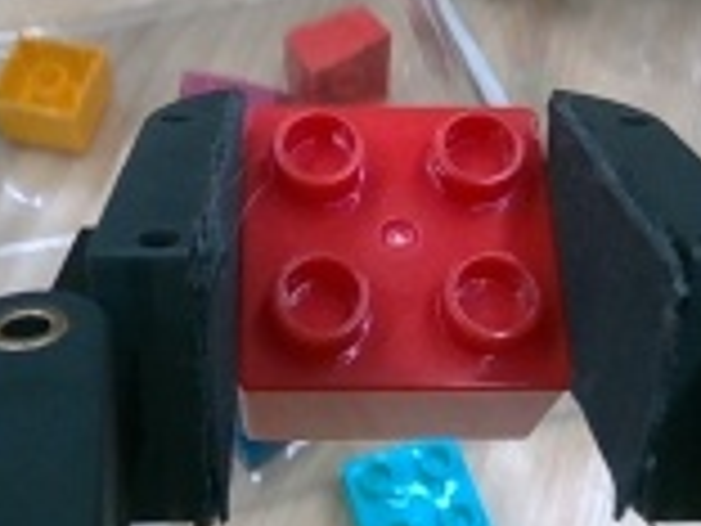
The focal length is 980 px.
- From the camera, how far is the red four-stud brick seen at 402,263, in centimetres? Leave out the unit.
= 11.6
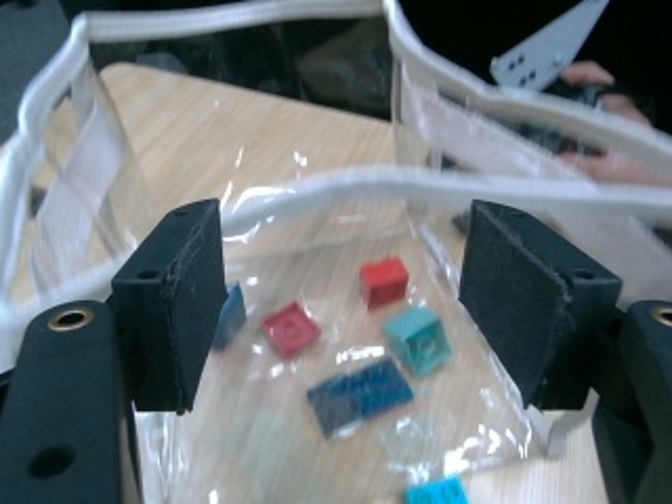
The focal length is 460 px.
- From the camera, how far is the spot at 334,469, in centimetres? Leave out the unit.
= 27.7
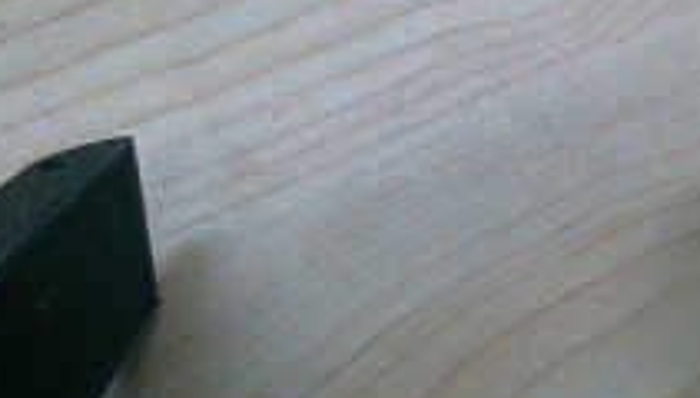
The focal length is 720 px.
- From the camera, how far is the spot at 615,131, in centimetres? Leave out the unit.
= 10.8
